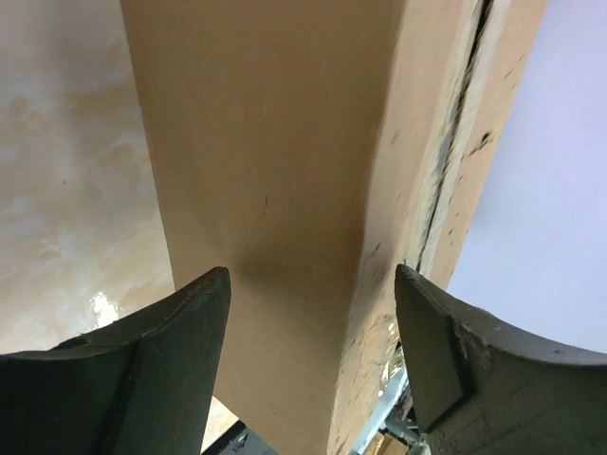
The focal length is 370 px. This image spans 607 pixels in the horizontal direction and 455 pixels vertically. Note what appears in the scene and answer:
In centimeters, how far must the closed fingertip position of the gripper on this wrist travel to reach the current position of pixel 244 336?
4.5

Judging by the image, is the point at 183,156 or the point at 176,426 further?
the point at 183,156

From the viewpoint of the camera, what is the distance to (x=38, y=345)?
148mm

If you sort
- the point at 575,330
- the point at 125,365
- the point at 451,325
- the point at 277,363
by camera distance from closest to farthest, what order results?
the point at 125,365
the point at 451,325
the point at 277,363
the point at 575,330

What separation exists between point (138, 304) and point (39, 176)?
8.0 cm

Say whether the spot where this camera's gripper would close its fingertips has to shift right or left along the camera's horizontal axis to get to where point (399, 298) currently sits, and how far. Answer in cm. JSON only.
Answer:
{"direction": "right", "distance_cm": 3.3}

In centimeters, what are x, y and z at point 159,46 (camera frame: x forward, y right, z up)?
(12.2, -5.0, 6.0)

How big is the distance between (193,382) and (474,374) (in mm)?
73

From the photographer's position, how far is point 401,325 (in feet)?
0.444

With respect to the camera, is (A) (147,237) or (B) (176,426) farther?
(A) (147,237)

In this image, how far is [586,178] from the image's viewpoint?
640 millimetres

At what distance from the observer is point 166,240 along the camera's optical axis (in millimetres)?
180

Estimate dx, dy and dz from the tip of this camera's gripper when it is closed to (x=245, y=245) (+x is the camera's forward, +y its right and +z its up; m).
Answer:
(-0.011, -0.024, 0.013)

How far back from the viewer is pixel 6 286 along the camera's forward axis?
13.0 centimetres

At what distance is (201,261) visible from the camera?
0.165 m

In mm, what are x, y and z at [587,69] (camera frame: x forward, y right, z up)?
(608, 463, 263)

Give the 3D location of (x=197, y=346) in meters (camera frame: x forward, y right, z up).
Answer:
(0.107, -0.032, -0.034)

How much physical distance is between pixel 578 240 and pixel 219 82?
2.463ft

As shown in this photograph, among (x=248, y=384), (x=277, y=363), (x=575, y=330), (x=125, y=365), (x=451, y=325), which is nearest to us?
(x=125, y=365)

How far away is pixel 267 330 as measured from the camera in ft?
0.499

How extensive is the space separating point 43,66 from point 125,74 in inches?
1.06

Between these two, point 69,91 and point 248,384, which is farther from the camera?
point 248,384

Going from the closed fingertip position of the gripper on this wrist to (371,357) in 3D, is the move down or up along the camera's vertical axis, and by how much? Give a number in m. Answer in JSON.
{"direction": "down", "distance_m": 0.039}

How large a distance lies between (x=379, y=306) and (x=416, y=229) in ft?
0.113

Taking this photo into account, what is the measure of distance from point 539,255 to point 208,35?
0.755 m

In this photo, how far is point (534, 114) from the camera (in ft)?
2.156

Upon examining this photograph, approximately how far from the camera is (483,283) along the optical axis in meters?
0.756
